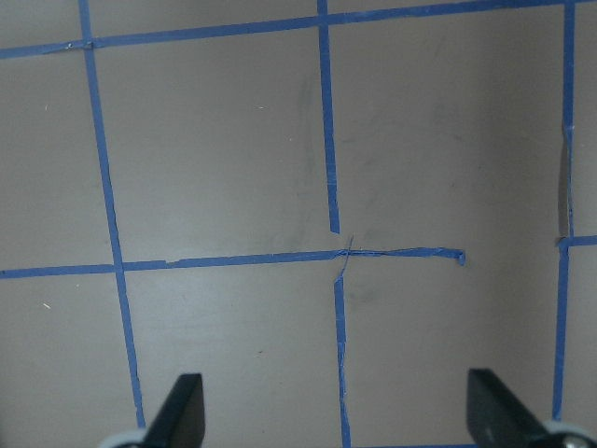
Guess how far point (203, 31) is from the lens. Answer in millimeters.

432 mm.

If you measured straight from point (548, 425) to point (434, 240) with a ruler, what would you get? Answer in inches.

10 in.

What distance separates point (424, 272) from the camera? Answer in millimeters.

464 mm.

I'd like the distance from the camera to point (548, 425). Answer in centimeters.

49 cm.

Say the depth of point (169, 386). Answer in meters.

0.51 m.

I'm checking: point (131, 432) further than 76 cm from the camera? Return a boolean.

False

